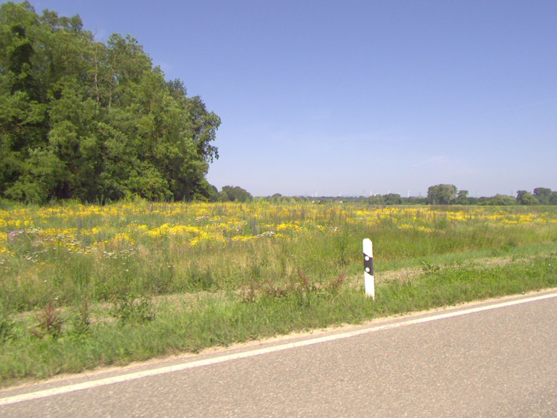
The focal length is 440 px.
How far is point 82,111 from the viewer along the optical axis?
4106 centimetres

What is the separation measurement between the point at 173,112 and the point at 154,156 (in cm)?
544

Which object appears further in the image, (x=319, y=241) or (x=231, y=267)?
(x=319, y=241)

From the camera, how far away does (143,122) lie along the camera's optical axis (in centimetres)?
4804

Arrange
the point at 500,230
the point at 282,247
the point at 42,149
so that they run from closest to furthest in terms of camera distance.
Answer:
1. the point at 282,247
2. the point at 500,230
3. the point at 42,149

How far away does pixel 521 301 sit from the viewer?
6.84m

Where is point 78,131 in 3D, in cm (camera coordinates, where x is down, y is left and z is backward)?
(-756, 2024, -4310)

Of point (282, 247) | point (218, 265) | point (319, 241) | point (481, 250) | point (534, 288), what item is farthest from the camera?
point (481, 250)

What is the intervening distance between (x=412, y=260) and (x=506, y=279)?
706cm

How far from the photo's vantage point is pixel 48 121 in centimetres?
4351

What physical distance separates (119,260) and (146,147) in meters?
43.8

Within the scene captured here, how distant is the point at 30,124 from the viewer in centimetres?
4104

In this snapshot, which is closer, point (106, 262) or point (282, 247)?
point (106, 262)

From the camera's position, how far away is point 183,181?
5763 centimetres

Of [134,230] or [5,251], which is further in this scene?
[134,230]

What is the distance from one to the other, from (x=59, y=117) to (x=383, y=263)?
37767 mm

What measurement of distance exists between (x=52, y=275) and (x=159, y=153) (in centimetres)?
4313

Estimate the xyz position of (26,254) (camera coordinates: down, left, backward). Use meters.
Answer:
(1.13, 6.51, -10.96)

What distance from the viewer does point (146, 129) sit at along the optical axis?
5061 cm

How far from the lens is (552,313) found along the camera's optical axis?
6.28 metres

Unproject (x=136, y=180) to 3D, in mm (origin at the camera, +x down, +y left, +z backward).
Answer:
(-3055, 15975, -48470)

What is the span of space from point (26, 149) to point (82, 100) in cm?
1085

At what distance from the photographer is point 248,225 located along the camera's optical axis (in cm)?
2040
